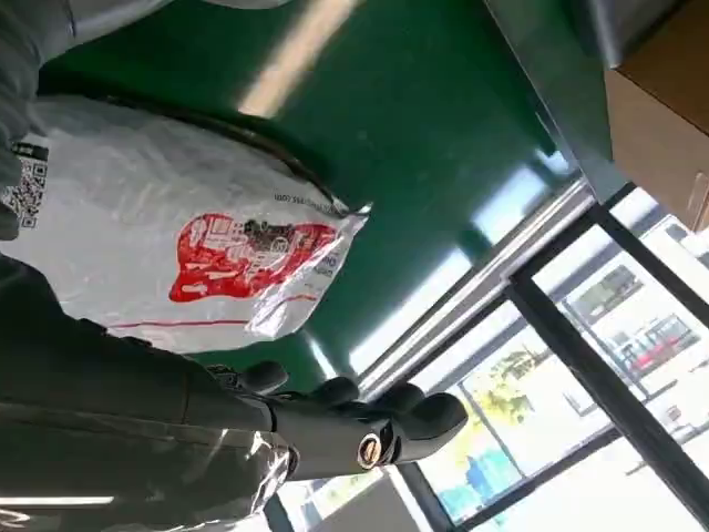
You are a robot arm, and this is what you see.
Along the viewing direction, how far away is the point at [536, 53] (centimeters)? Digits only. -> 32.4
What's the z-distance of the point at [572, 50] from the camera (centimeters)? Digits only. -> 33.8
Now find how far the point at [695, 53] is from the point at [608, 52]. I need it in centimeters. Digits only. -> 5.9
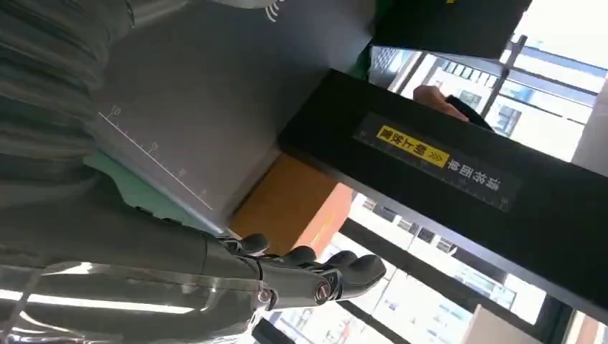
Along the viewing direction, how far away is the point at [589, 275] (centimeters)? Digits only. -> 30.6
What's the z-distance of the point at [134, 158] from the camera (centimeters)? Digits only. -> 25.8
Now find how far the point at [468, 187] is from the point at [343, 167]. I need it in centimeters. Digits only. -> 15.1
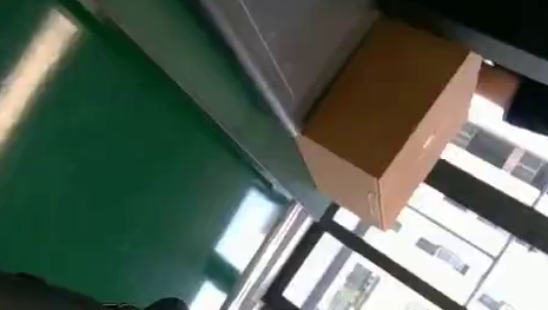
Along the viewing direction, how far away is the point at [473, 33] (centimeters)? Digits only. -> 45.9
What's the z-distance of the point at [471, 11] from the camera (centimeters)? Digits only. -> 46.0
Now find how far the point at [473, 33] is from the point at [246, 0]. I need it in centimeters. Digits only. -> 22.4
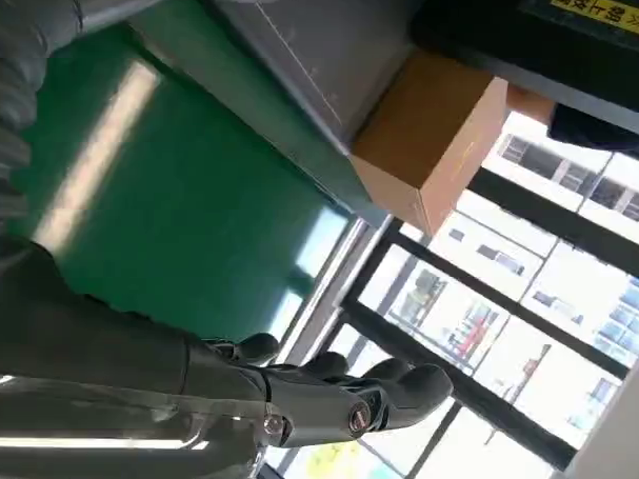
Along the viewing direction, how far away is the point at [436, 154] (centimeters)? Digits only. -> 52.4
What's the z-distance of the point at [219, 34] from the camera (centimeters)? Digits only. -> 33.6
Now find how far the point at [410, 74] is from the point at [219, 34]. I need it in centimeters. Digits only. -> 26.6
